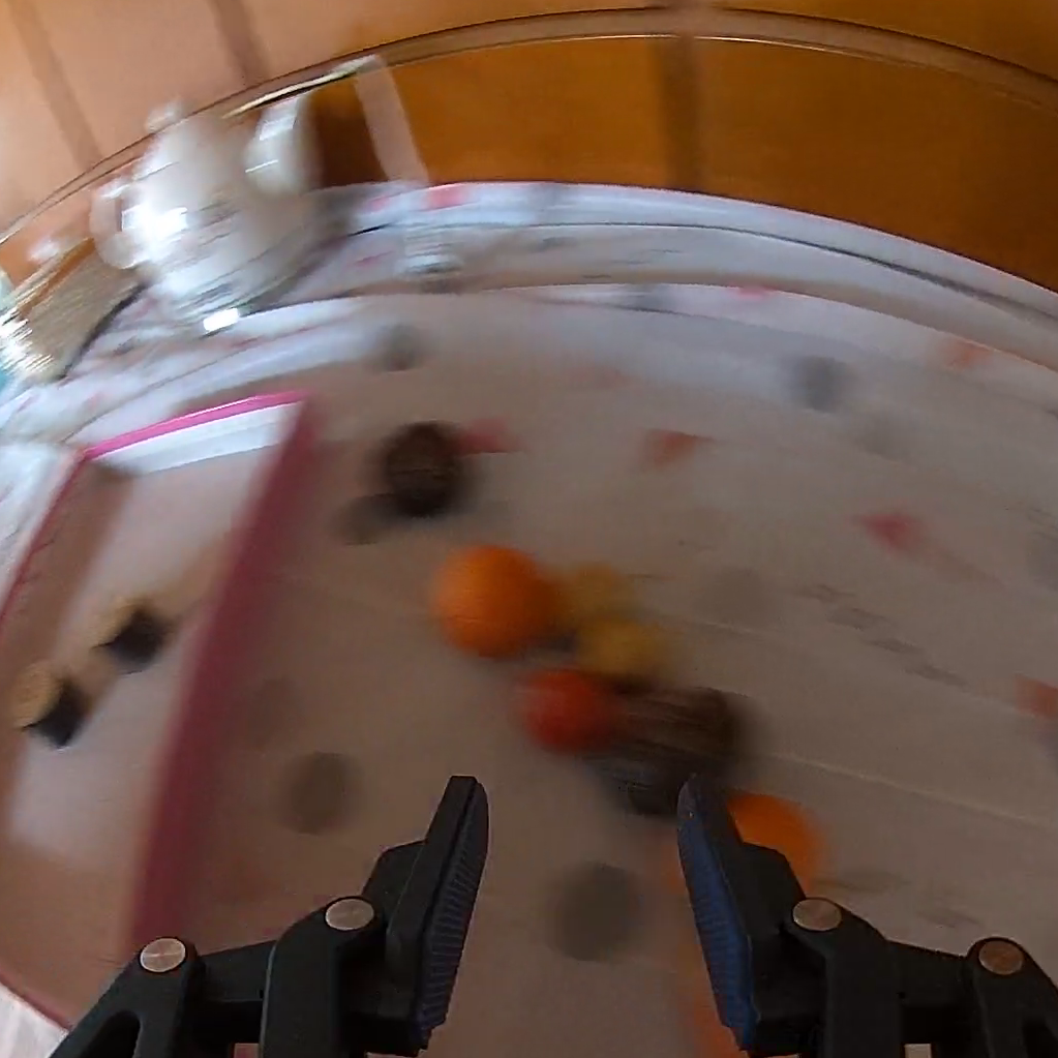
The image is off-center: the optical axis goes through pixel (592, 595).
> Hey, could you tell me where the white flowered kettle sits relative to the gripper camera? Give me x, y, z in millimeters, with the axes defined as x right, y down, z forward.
(-254, -283, 325)
